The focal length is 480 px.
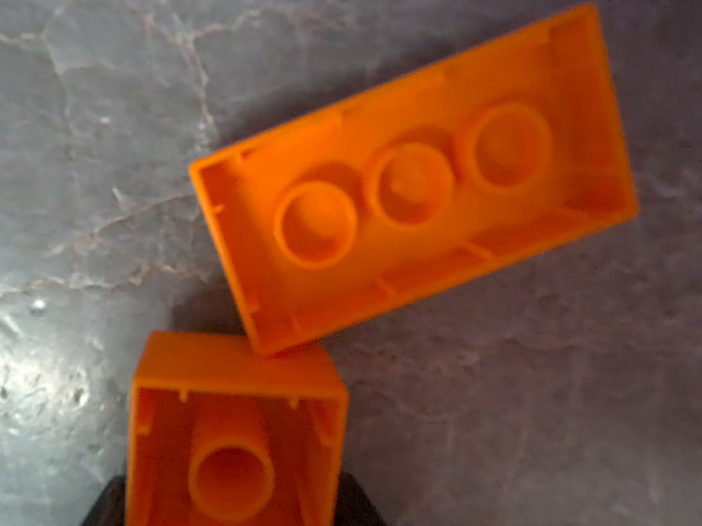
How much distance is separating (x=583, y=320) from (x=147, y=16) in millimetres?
98

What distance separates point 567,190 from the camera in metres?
0.090

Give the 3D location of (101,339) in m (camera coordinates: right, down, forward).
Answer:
(-0.047, 0.014, 0.083)

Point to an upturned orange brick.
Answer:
[227, 506]

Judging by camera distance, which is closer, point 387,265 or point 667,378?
point 387,265

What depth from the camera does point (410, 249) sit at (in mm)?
86

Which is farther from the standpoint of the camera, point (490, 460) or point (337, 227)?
point (490, 460)

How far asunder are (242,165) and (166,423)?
0.143 feet

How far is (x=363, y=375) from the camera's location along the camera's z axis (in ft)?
0.325

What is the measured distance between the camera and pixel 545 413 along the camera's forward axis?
11.1 cm

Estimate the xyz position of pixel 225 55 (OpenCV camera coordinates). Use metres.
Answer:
(-0.022, -0.034, 0.079)

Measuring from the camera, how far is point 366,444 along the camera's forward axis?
0.102 meters

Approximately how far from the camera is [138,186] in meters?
0.080

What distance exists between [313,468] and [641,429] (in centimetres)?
7.2

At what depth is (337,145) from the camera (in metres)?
0.078

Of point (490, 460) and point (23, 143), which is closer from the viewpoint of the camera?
point (23, 143)

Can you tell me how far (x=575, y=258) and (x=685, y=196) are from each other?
0.87 inches

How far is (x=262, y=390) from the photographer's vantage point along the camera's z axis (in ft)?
0.239
